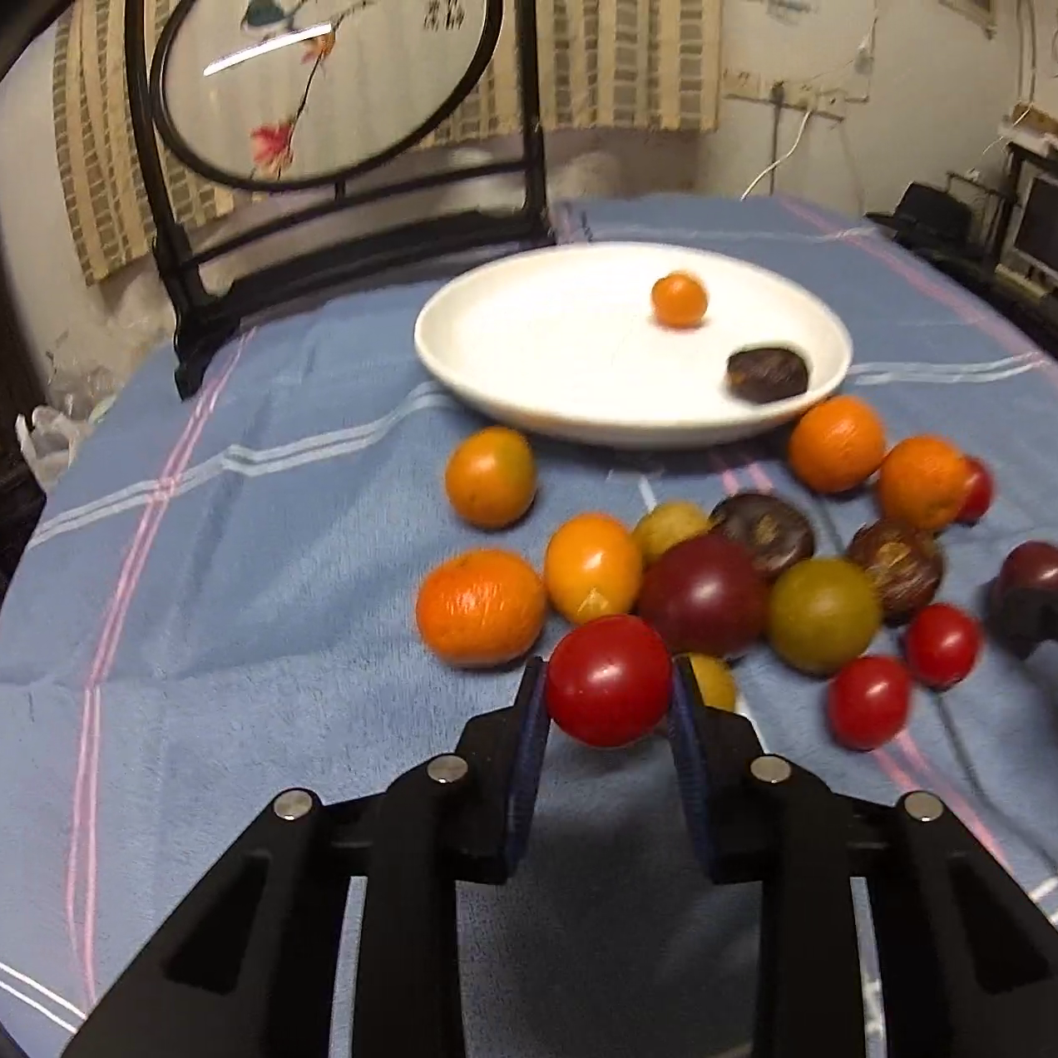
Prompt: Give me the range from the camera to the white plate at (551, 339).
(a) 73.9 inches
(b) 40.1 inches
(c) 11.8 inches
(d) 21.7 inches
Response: (c)

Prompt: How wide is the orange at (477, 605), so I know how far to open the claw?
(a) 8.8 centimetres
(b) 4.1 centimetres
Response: (b)

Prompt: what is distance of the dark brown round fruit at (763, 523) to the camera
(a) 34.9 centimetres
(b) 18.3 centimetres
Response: (b)

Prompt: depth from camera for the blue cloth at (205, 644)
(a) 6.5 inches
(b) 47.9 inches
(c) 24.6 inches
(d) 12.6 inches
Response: (a)

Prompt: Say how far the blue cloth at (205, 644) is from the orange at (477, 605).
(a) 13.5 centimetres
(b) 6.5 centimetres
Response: (a)

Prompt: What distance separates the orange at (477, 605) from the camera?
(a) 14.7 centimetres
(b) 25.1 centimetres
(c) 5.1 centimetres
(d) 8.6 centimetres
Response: (a)

